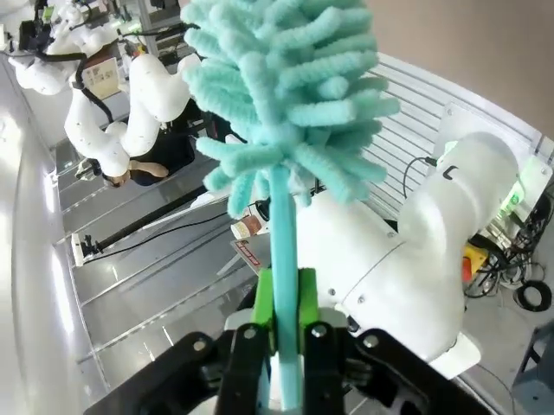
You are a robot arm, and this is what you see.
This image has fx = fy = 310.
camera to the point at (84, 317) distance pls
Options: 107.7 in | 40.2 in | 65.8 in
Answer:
107.7 in
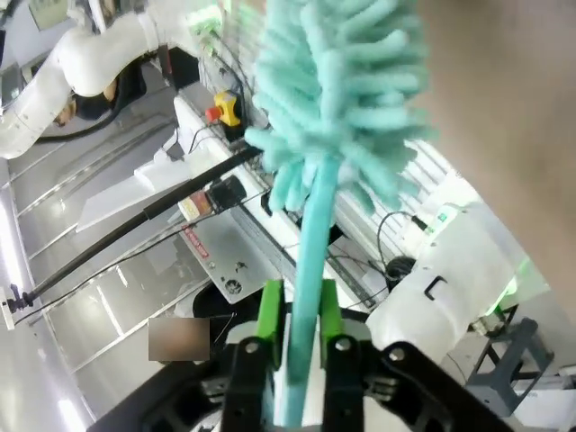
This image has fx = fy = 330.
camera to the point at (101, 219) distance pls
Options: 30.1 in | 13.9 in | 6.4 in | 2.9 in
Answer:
30.1 in
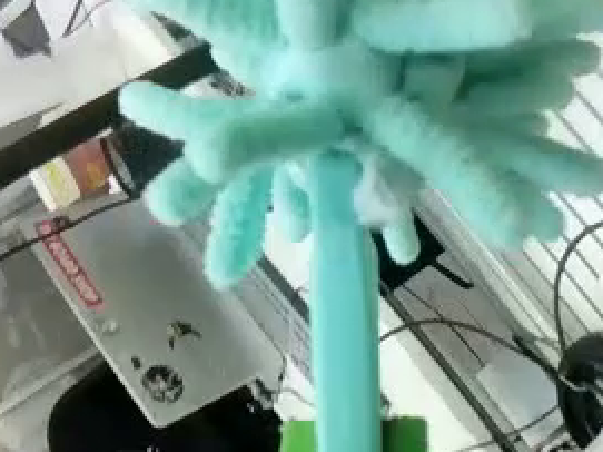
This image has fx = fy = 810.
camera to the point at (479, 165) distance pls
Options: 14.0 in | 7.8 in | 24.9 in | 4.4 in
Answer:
4.4 in
